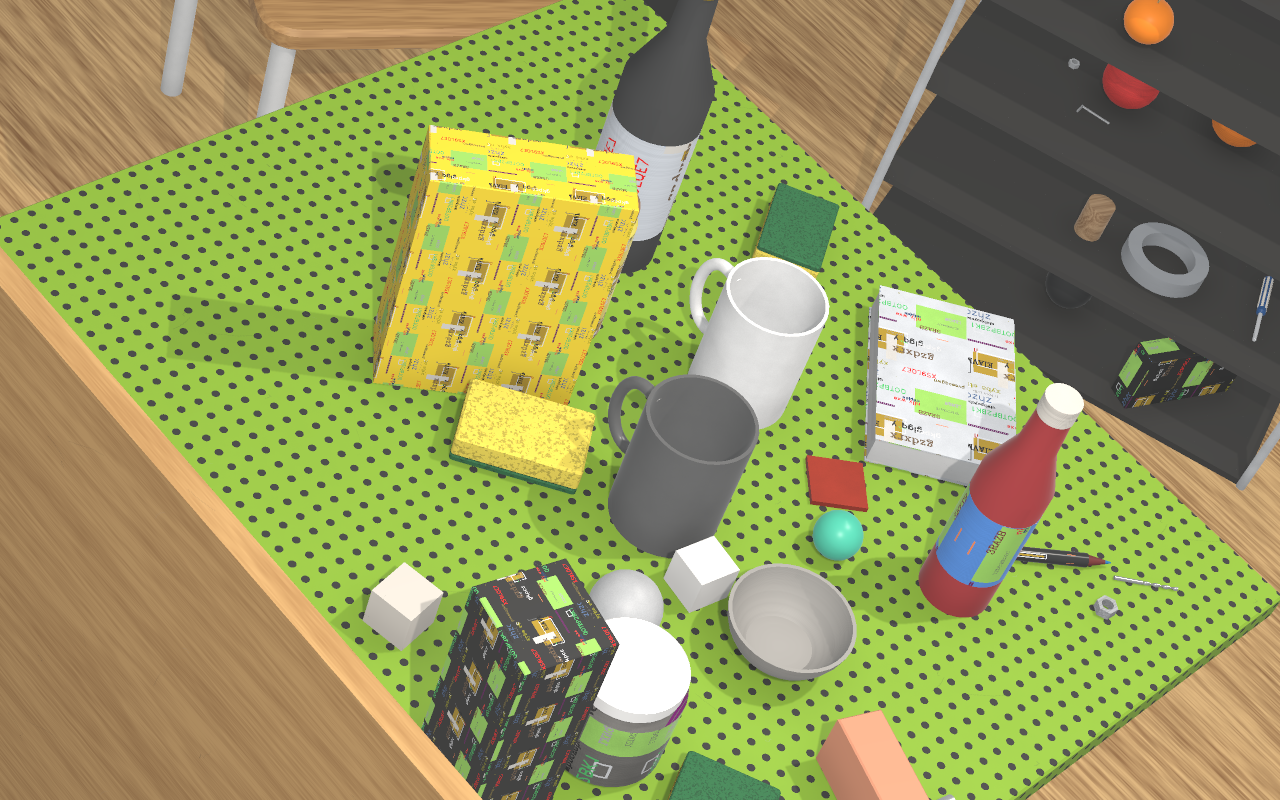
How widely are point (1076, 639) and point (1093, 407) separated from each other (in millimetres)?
1444

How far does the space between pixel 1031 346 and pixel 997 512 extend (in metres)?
1.579

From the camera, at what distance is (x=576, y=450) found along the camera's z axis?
1.966 meters

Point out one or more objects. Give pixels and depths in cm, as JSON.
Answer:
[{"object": "bottle", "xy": [999, 509], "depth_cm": 190.0}, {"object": "nut", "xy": [1108, 604], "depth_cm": 204.0}]

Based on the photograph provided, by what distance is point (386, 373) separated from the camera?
1.985 m

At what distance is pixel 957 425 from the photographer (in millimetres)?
2092

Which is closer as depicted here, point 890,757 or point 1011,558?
point 890,757

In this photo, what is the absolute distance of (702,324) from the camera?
6.854ft

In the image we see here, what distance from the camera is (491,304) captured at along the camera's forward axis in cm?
193.4

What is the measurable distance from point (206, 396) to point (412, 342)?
16.2 cm

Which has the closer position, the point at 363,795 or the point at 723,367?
the point at 363,795

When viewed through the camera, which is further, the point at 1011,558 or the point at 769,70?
the point at 769,70

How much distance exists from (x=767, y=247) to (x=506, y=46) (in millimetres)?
323

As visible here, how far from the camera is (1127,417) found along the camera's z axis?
11.185 feet

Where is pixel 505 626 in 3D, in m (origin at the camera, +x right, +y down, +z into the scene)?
(-0.085, 0.143, 1.609)

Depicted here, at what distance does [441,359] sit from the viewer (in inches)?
77.84

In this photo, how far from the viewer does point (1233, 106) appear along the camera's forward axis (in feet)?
10.123

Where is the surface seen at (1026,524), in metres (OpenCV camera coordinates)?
(0.291, 0.094, 1.911)
